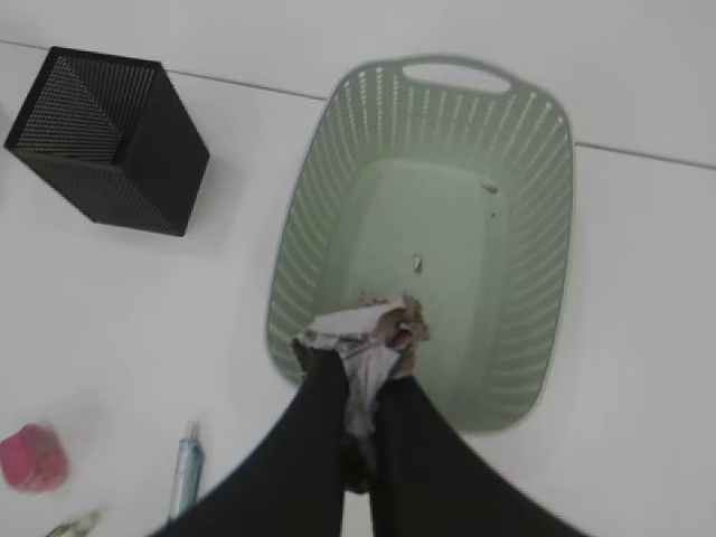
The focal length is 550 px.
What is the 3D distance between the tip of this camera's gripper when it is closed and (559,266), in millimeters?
216

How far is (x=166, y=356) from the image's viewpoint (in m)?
0.377

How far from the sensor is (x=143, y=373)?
1.224 feet

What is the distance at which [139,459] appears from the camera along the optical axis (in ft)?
1.158

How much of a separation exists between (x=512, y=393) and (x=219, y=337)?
19.7cm

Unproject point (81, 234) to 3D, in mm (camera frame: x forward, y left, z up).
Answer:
(412, 208, 9)

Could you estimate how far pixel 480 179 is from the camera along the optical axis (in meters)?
0.415

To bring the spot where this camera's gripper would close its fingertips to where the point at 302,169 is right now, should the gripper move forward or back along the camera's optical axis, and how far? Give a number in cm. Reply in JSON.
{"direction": "forward", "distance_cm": 20.1}

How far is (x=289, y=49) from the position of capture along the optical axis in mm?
468

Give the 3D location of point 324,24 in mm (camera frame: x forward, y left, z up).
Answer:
(476, 30, 192)

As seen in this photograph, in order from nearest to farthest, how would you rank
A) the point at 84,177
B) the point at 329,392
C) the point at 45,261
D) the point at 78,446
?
1. the point at 329,392
2. the point at 84,177
3. the point at 78,446
4. the point at 45,261

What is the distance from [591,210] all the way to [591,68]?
127 mm

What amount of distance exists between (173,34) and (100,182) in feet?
0.664

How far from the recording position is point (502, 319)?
0.370 meters

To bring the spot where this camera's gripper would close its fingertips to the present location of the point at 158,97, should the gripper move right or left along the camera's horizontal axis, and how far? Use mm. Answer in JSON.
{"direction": "left", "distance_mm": 121}

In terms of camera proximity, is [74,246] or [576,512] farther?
[74,246]

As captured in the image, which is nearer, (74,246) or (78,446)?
(78,446)

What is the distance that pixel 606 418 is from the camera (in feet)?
1.164

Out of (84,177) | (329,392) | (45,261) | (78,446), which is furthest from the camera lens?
(45,261)

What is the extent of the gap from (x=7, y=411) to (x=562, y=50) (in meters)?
0.492

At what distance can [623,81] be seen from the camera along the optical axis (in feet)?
1.457

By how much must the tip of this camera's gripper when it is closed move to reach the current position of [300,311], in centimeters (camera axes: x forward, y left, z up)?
(22.7, 3.7, -1.6)

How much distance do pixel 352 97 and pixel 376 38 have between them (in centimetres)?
13.6

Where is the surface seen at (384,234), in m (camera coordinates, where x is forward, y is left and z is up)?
(0.403, -0.018, 0.009)

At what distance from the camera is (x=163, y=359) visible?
376mm

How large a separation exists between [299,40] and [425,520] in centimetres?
46.3

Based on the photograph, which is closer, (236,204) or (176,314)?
(176,314)
